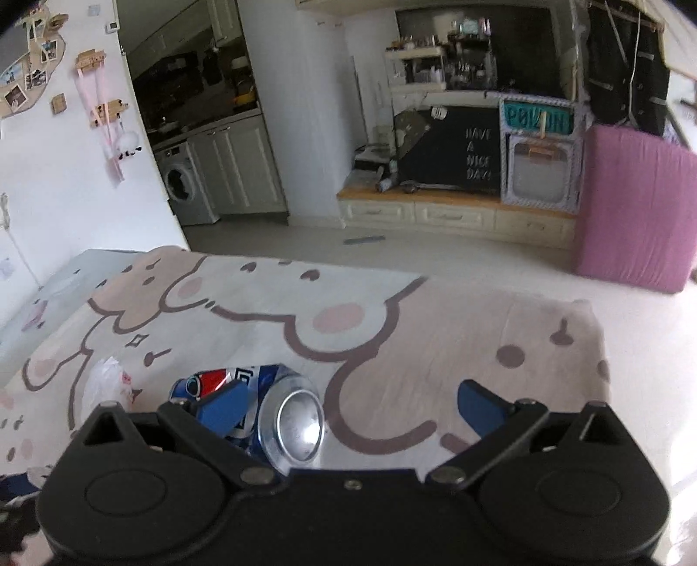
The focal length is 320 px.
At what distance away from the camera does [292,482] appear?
5.6 cm

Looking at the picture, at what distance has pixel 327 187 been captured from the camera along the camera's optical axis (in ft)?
6.578

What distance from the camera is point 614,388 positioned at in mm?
891

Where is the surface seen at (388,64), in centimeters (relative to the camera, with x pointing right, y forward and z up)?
(19.2, 152.1, 139.9)

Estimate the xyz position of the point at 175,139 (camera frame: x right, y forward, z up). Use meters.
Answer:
(-1.580, 2.257, 1.423)

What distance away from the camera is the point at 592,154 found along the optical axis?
3.408 ft

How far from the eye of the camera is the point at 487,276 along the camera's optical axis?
150.8 centimetres

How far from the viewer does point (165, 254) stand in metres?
0.523

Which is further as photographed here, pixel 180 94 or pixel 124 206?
pixel 180 94

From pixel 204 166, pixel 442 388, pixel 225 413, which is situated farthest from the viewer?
pixel 204 166

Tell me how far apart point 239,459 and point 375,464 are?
153 mm

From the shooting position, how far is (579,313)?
251 millimetres

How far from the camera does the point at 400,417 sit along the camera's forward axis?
8.47 inches

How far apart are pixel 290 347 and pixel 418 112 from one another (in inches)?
66.96

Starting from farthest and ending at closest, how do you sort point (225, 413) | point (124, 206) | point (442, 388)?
1. point (124, 206)
2. point (442, 388)
3. point (225, 413)

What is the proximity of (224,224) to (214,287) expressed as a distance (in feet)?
8.321

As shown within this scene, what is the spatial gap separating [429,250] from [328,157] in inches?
33.44

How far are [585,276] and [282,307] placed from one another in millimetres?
1604

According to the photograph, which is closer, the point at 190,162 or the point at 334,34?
the point at 334,34

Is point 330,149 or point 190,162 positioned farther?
point 190,162

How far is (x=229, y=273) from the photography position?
41.5 cm

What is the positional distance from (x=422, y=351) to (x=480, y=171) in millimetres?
1642

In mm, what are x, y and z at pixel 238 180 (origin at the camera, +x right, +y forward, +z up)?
(-923, 2300, 957)
